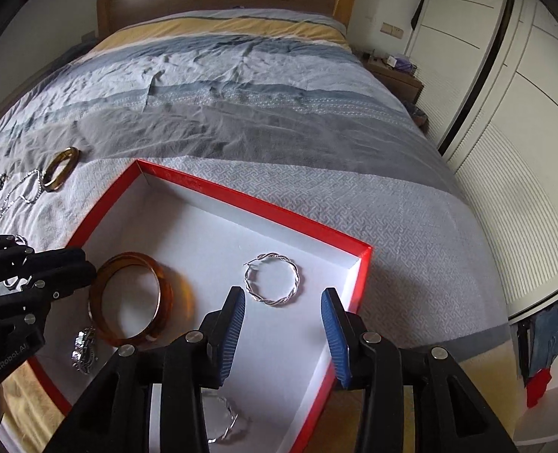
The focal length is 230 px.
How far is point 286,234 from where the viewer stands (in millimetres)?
166

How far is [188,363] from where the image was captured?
60 mm

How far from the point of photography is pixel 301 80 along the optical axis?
0.417 meters

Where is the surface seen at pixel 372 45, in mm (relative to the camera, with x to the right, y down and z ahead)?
(651, -1294, 1165)

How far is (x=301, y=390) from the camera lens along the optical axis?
0.121m

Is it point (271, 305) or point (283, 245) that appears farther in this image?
point (283, 245)

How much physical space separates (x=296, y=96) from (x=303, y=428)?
428mm

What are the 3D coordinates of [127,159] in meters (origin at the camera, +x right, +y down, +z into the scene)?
(-0.175, -0.078, 0.217)

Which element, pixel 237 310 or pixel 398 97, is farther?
pixel 398 97

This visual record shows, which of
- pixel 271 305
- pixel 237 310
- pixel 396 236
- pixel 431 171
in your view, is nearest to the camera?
pixel 237 310

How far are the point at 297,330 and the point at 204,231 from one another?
0.335ft

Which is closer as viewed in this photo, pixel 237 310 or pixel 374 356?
pixel 374 356

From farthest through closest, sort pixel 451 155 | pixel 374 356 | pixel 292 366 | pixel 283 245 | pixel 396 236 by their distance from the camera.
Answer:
pixel 451 155 > pixel 396 236 > pixel 283 245 > pixel 292 366 > pixel 374 356

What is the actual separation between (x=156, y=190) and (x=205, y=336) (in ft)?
0.526

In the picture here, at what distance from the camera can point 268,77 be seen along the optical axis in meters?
0.406

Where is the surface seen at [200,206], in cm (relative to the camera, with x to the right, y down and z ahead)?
(-6.4, -1.6, 18.2)

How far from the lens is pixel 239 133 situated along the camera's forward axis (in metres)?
0.255

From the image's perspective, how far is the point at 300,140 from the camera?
0.864 feet

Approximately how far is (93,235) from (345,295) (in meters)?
0.203

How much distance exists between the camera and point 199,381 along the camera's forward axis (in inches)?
2.34

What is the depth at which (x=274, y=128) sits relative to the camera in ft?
0.895

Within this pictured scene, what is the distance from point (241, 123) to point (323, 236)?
0.649 feet

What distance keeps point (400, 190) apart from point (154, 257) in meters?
0.254
